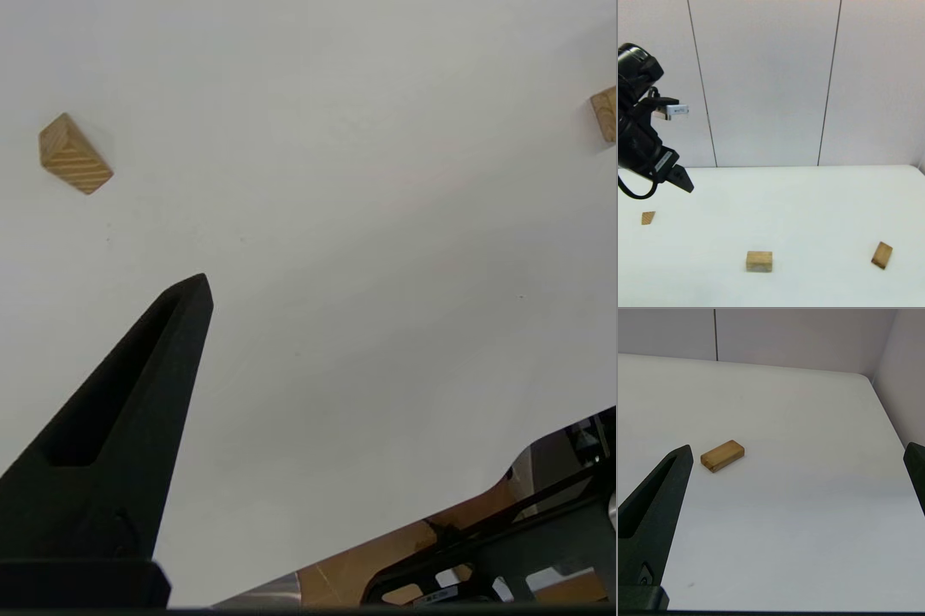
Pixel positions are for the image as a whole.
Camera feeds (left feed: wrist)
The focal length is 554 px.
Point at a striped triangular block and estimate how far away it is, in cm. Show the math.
Location: (75, 154)
Edges: (52, 173), (91, 142)
Span in pixels = √((91 - 52)² + (173 - 142)²) = 50 px
Real span ≈ 3.2 cm
Distance = focal length · real span / span in pixels = 554 · 3.2 / 50 = 35.5 cm
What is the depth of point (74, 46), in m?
0.345
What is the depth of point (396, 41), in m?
0.336
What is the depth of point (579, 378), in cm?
39.2
